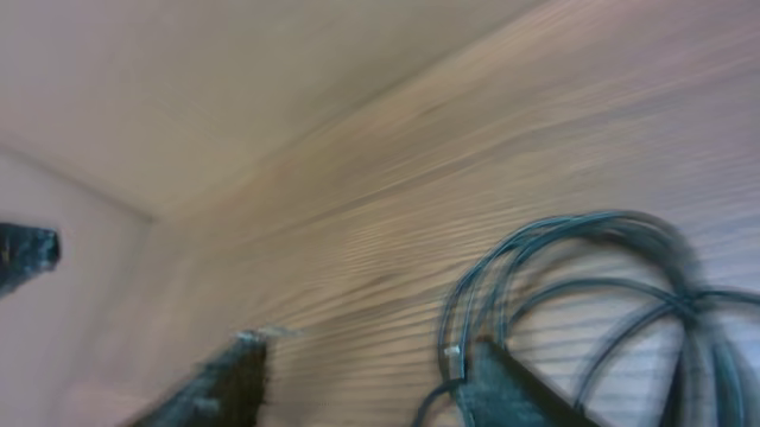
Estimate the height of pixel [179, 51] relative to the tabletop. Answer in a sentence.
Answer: Its height is 0.192 meters.
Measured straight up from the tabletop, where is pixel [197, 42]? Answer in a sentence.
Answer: Its height is 0.184 meters.
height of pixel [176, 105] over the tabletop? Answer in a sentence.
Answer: Its height is 0.149 meters.
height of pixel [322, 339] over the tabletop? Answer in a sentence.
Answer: It's 0.000 meters up.
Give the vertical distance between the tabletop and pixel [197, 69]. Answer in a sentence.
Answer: Its height is 0.163 meters.
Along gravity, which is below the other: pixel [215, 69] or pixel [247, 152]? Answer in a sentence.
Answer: It's pixel [247, 152].
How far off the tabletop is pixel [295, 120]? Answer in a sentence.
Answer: Its height is 0.028 meters.
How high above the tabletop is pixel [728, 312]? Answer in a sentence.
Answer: It's 0.000 meters up.
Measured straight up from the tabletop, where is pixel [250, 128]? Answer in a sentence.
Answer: Its height is 0.054 meters.
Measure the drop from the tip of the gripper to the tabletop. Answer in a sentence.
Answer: The drop is 0.157 meters.
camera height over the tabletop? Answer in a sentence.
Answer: It's 0.230 meters up.
